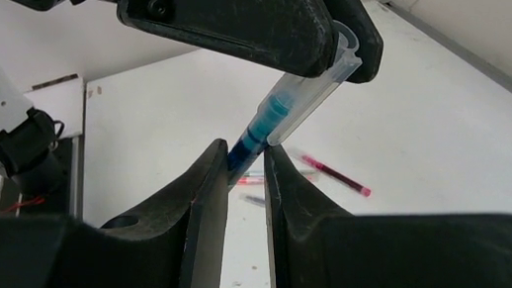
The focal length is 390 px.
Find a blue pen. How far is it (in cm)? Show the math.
Pixel: (286, 108)
Opposite edges: (271, 89), (303, 120)
Size in pixels = sqrt((303 - 271)**2 + (120 - 89)**2) = 45 px
True size ~ 1.4 cm
Depth = focal length * true size / size in pixels = 390 * 1.4 / 45 = 12.1 cm
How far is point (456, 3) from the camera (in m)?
0.744
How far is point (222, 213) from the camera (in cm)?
11.2
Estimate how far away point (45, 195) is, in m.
0.582
